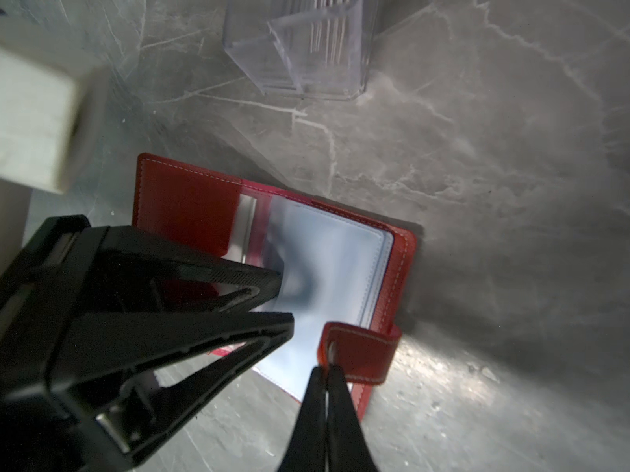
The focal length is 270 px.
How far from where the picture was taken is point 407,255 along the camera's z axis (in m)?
0.124

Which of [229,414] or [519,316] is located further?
[229,414]

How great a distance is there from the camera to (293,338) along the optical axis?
0.508 feet

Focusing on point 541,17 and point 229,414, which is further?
point 229,414

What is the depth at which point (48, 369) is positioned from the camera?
0.084 meters

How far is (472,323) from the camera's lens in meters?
0.114

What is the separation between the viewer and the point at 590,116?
3.57 inches

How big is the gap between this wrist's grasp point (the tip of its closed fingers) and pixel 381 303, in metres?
0.049

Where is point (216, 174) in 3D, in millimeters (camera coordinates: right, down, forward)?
(-60, -36, 165)

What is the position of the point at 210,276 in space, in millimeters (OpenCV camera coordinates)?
(-50, 18, 129)

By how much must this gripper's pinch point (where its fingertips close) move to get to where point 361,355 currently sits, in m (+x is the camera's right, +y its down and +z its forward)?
(0.017, -0.002, 0.015)

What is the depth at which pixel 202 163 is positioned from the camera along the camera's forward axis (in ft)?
0.595

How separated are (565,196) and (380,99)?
0.083 m

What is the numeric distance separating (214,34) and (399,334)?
19.9cm

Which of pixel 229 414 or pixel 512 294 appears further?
pixel 229 414

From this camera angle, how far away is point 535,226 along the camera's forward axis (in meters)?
0.101

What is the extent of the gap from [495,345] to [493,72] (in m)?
0.106

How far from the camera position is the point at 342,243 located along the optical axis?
137mm

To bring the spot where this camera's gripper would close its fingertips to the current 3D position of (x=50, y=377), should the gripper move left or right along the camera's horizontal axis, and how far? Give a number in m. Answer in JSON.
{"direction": "left", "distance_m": 0.082}

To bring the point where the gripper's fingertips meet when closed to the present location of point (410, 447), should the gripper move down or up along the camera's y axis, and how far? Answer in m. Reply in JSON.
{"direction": "down", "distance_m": 0.049}

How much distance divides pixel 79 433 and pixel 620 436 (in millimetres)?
187

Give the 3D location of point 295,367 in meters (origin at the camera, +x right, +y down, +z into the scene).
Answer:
(-0.011, 0.071, 0.156)

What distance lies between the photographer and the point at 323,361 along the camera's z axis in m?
0.093

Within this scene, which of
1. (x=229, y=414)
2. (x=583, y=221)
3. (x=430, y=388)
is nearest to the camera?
(x=583, y=221)

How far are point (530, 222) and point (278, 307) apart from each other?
0.419ft

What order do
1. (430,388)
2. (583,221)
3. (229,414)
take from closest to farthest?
(583,221) < (430,388) < (229,414)

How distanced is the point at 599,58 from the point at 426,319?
4.42 inches
